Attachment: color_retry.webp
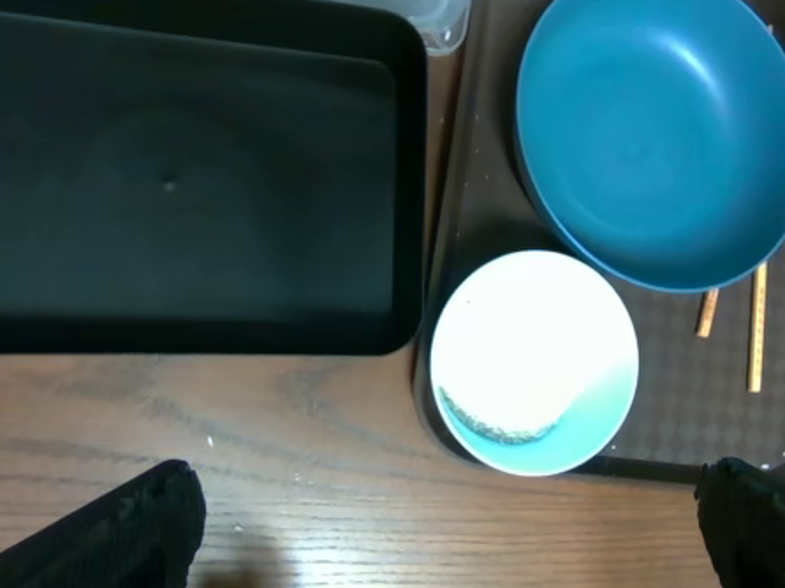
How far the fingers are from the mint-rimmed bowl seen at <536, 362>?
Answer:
around 0.25 m
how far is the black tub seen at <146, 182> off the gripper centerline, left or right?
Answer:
left 0.16 m
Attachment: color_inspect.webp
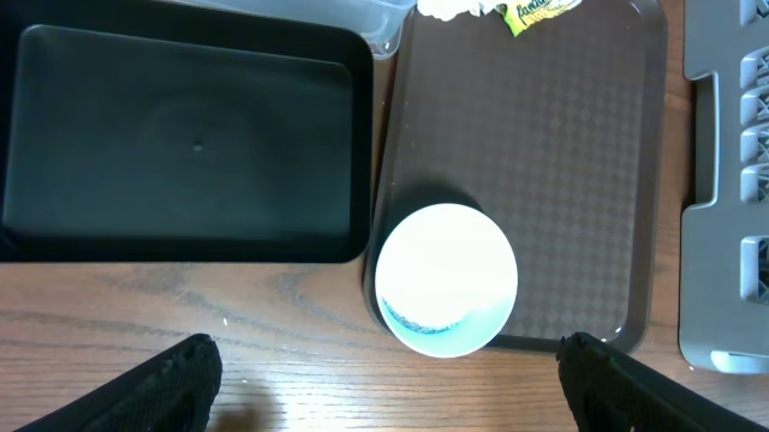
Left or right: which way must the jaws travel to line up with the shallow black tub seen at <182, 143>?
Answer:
left
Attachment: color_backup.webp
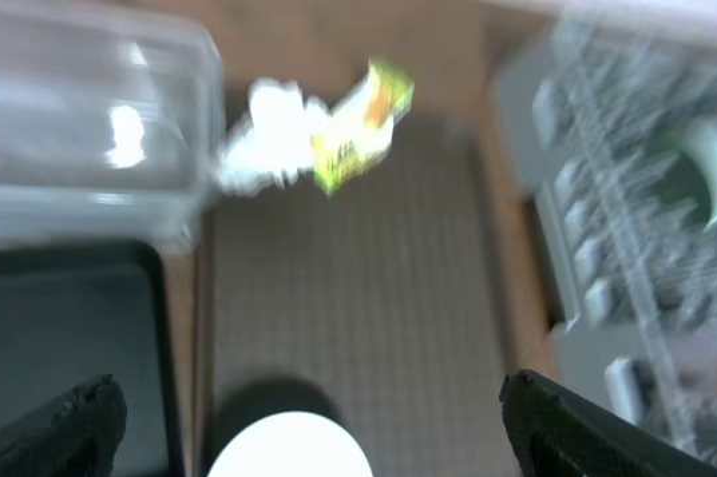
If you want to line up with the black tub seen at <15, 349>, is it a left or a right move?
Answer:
left
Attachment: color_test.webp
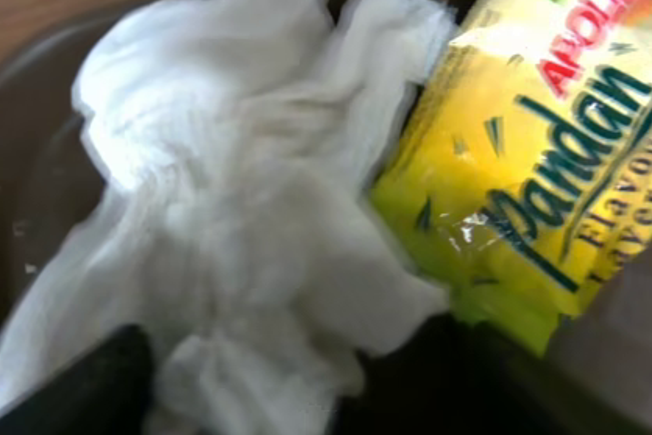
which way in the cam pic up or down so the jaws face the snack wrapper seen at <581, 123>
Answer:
up
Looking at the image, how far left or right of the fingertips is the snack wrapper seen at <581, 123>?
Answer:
right 0.05 m
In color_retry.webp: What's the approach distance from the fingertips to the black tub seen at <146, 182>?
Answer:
around 0.23 m
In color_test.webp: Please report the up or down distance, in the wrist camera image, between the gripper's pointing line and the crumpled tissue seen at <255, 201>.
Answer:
up 0.03 m
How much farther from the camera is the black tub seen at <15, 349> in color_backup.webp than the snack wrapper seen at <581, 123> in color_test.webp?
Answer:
0.21 m
